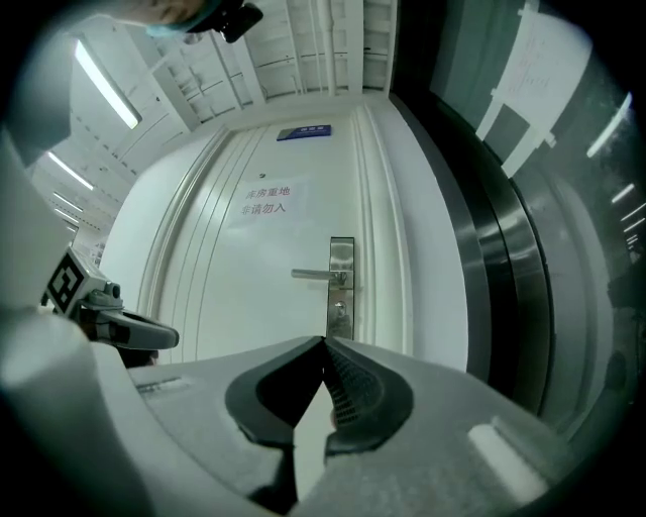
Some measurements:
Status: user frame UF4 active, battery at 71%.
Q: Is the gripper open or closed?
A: The gripper looks closed, with the tips of its black jaws meeting.
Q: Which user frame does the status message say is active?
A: The active user frame is UF4.
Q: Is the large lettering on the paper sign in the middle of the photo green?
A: No, it's red
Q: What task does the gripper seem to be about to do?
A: Probably opening a door
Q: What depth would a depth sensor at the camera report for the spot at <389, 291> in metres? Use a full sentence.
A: The estimated depth of the spot at <389, 291> from the camera is 0.340 meters.
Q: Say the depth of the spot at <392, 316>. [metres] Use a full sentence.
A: The camera is separated from the spot at <392, 316> by 0.320 meters.
